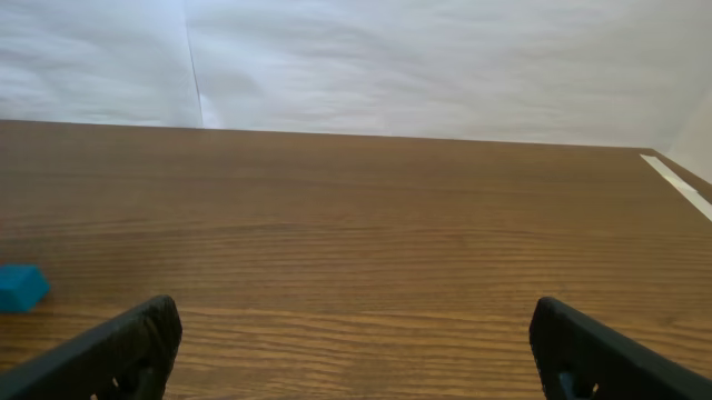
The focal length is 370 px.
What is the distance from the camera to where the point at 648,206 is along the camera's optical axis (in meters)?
0.495

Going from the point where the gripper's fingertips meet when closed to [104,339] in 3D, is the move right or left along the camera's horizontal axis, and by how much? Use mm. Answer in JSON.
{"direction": "left", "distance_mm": 52}

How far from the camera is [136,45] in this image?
0.547 metres

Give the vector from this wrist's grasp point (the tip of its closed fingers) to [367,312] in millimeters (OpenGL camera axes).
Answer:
(11, -64, -218)

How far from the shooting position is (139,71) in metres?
0.570

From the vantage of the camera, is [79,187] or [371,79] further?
[371,79]

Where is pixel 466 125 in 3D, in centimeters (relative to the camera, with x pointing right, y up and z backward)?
(19.4, 13.7, -63.0)

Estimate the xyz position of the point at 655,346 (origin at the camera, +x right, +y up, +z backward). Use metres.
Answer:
(0.254, -0.120, -0.305)

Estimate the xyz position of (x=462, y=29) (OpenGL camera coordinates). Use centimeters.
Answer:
(16.1, 26.0, -54.0)

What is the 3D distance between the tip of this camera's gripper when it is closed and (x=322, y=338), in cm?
20.9

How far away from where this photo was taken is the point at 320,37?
54.4 cm

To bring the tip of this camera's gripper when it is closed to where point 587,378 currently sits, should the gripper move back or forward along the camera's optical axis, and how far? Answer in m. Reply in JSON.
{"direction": "back", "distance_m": 0.025}

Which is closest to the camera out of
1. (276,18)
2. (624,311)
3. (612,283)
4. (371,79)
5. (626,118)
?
(624,311)

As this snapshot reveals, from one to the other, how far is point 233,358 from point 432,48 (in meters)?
0.500

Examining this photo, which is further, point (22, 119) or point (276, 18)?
point (22, 119)

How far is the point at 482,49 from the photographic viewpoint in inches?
21.89

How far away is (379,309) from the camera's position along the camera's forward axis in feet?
1.050

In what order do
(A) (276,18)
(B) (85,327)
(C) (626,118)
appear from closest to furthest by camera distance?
(B) (85,327)
(A) (276,18)
(C) (626,118)

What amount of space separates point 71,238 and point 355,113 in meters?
0.424

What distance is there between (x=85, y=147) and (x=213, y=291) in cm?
39.0

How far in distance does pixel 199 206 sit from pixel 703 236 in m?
0.613

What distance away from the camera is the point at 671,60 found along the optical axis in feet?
1.883

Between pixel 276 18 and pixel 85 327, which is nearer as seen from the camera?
pixel 85 327

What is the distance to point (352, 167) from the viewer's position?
0.538 metres

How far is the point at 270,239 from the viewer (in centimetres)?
39.1

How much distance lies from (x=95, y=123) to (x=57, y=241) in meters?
0.332

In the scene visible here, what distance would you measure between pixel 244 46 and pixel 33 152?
13.39 inches
